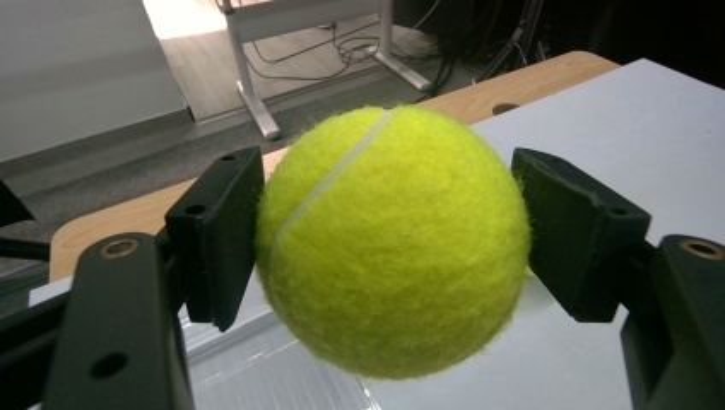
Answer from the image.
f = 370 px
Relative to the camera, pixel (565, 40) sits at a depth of 144.5 cm.
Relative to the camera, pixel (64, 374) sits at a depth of 4.8 cm.
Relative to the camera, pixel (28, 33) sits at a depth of 124.9 cm.
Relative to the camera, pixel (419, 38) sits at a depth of 226.1 cm.
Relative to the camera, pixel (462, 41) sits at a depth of 183.9 cm.
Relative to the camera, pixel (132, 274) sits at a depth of 6.6 cm.
